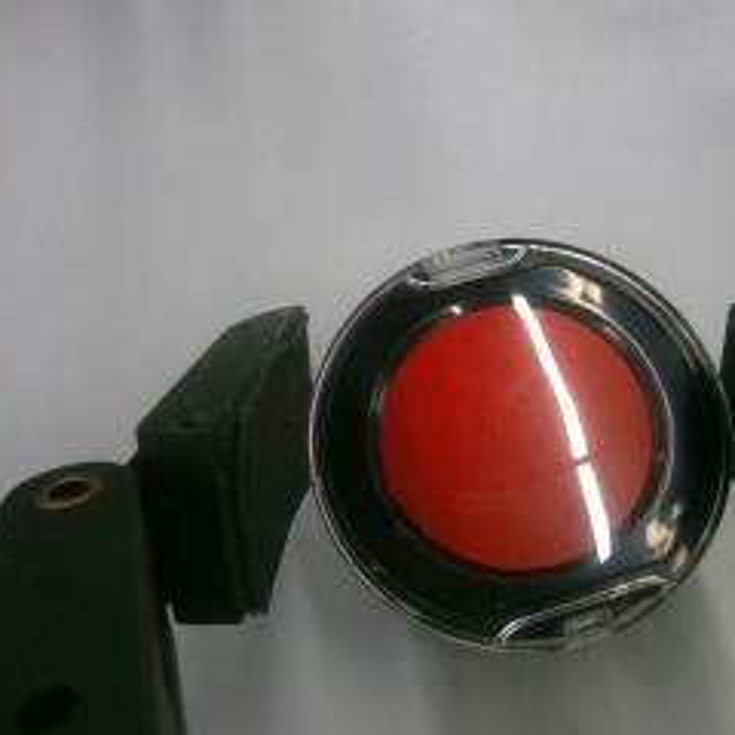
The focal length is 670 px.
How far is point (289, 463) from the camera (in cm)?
8.9
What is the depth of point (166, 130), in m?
0.159
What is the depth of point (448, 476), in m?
0.085
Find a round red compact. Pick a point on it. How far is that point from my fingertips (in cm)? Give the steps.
Where the fingertips would meet: pixel (520, 405), depth: about 11.2 cm
Round red compact: pixel (519, 418), depth: about 8.7 cm
Ahead = object depth - fingertip depth = 8.7 - 11.2 = -2.5 cm
Right of the fingertips: about -0.2 cm
Down from the fingertips: about 0.0 cm
Total distance = sqrt(ahead^2 + right^2 + down^2) = sqrt((-2.5)^2 + (-0.2)^2 + 0.0^2) = 2.5 cm
